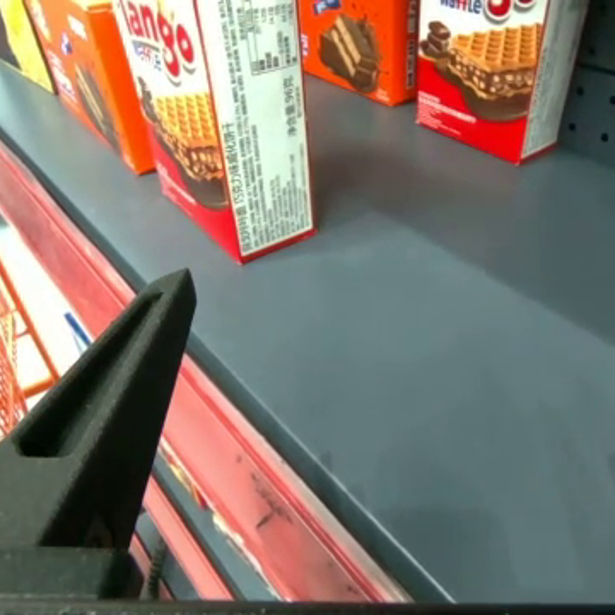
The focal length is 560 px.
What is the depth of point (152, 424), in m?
0.100
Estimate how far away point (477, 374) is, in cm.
23.2
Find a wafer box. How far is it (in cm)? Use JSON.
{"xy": [496, 43], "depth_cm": 35.3}
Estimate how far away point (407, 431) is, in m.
0.211
